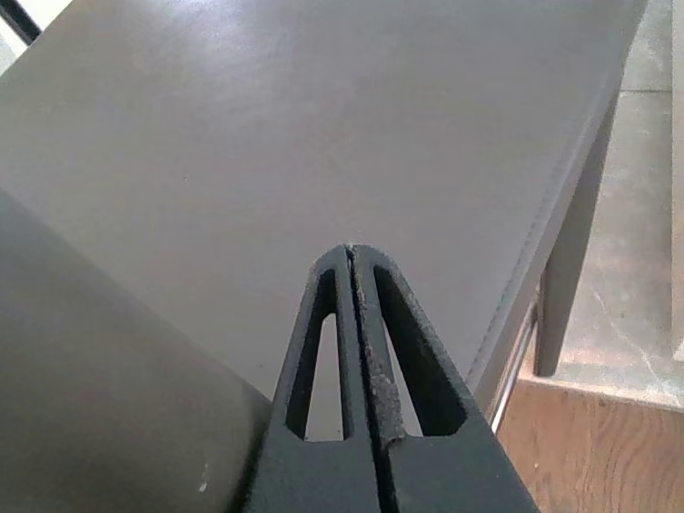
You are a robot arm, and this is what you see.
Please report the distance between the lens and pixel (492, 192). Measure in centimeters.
Its depth is about 26.8 cm.
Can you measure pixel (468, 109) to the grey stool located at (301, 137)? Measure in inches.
Estimated: 3.4 in.
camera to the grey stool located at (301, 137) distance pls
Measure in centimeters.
It's about 31.4 cm away.
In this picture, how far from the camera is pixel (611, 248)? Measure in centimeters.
89.0 cm or so.
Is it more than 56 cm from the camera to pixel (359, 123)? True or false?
False
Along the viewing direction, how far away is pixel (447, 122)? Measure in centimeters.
29.8 cm, roughly.
